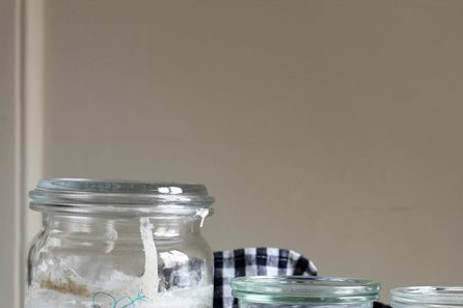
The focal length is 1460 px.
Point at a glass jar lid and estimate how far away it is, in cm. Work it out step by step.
Pixel: (119, 197)
Edges: (30, 195), (213, 199)
Apparent size = √((213 - 30)² + (199 - 195)²) = 183 px
True size ≈ 10.4 cm
Depth = focal length · true size / apparent size = 1460 · 10.4 / 183 = 83.0 cm
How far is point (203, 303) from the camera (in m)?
0.86
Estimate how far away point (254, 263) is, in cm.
111.4
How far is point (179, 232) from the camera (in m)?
0.86
